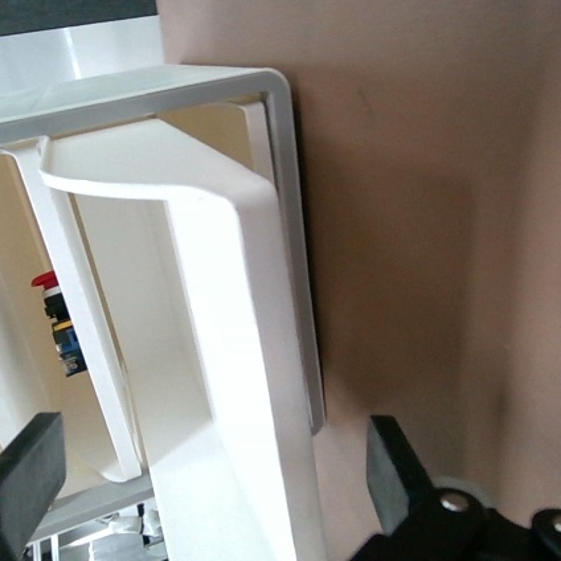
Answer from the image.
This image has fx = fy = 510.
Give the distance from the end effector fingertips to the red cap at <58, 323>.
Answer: 231 mm
